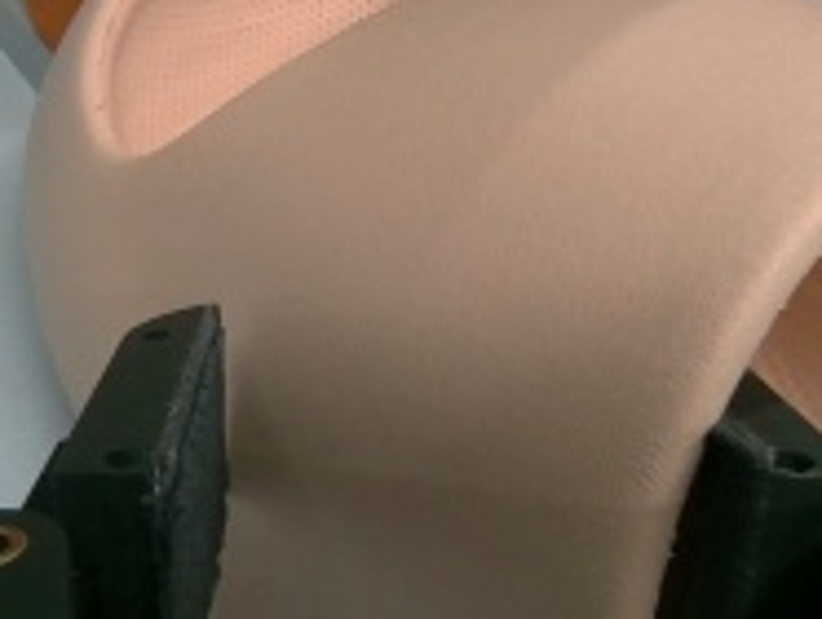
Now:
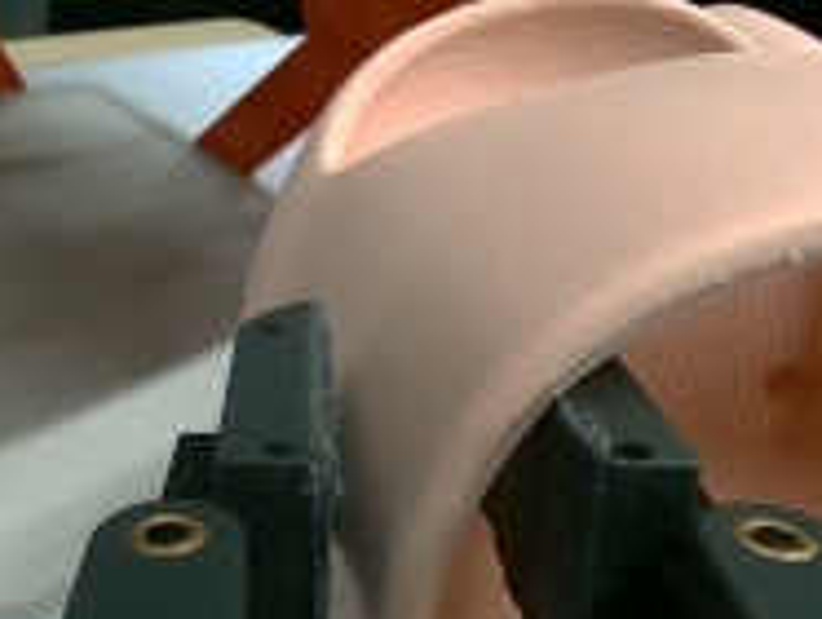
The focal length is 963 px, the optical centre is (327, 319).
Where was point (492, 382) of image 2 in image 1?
moved
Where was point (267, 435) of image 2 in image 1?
on the gripper
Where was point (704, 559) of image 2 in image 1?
on the gripper
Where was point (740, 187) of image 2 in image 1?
moved
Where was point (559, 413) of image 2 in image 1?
on the gripper
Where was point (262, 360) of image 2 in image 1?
on the gripper
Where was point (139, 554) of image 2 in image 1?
on the gripper
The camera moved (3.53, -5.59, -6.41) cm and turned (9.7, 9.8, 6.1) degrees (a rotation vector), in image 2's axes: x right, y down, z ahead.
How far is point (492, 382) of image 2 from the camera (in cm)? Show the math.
In image 1: it moved, so can't triangulate
Depth ≈ 8.0 cm
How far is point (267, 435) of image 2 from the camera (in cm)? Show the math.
In image 1: it moves with the camera, so can't triangulate
Depth ≈ 7.6 cm
